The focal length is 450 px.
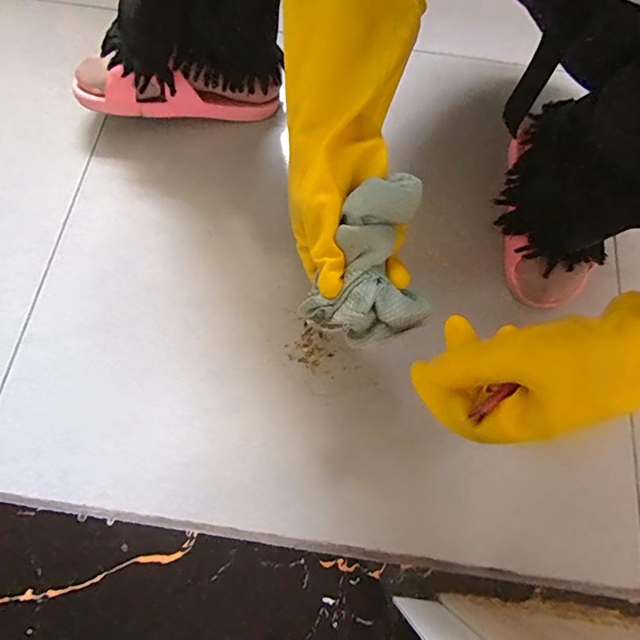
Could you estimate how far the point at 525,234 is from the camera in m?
0.45

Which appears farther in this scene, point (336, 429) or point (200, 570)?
point (336, 429)

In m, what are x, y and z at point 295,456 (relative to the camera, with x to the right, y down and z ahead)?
(-0.023, 0.126, 0.417)

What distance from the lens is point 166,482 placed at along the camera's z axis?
40.2 centimetres

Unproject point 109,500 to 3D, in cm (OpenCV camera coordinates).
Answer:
(-18.3, 15.6, 39.4)

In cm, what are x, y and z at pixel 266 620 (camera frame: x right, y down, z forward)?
(-4.3, 24.0, 36.3)

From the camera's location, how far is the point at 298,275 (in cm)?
47.3

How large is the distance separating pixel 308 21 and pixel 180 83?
0.24 metres

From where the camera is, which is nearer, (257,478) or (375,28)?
(375,28)

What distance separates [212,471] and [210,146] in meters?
0.36

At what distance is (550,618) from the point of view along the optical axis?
362 mm

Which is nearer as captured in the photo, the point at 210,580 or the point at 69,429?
the point at 210,580

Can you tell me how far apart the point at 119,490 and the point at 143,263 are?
221 millimetres

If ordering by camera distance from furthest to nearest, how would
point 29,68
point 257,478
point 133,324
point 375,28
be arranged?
point 29,68 > point 133,324 > point 257,478 > point 375,28

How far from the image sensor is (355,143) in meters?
0.33

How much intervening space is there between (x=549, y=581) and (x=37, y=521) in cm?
43.4

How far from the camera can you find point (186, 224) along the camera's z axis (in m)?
0.49

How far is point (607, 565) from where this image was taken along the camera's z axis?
1.294 feet

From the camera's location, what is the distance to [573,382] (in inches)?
10.55

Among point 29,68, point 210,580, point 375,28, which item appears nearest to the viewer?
point 375,28

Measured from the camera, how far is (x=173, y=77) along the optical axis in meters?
0.47

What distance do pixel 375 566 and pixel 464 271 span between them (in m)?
0.29

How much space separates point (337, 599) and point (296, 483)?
96 mm
